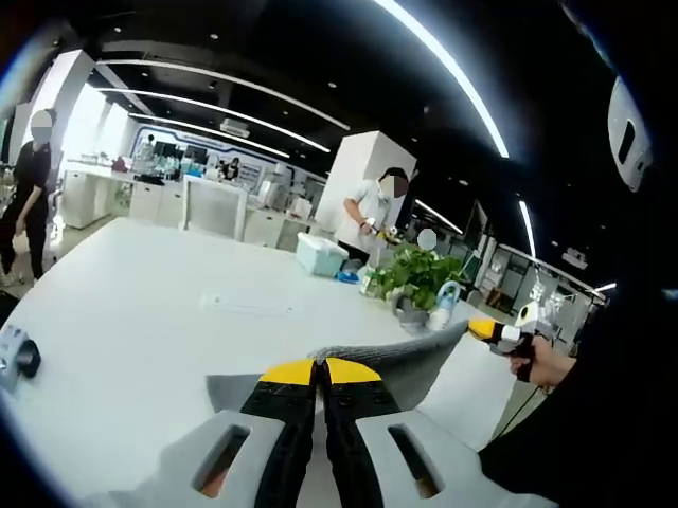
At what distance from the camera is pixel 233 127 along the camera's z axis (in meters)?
4.718

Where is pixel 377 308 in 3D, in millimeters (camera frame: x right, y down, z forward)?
(189, 196, 839)

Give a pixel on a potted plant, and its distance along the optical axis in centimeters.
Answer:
(415,275), 80.6 centimeters

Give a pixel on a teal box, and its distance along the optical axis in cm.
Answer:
[318,254], 93.9 cm

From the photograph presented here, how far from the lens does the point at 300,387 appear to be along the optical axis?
7.9 centimetres

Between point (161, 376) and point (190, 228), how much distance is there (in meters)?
1.201

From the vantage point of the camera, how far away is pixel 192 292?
0.474 metres

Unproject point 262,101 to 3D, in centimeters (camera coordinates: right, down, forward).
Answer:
(-127.1, -300.0, 340.4)

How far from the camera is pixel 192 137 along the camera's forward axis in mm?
4472

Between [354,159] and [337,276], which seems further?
[354,159]

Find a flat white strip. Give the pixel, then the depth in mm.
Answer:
(249, 305), 538 mm

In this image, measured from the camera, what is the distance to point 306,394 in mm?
74

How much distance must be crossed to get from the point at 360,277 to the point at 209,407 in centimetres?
88.9

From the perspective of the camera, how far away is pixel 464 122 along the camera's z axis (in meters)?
2.056

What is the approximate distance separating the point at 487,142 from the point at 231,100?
4668 mm

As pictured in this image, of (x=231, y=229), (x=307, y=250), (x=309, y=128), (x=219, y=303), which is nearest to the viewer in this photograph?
(x=219, y=303)

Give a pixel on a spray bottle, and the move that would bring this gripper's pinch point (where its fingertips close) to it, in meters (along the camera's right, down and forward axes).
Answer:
[447, 304], offset (0.460, 0.129, 0.641)

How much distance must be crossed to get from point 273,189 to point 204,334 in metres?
3.377

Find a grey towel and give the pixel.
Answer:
(415, 360)

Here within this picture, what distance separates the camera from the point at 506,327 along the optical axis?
25.6cm

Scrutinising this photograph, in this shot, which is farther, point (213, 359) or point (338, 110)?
point (338, 110)

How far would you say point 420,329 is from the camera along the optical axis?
75.2 cm

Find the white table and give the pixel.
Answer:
[138, 339]
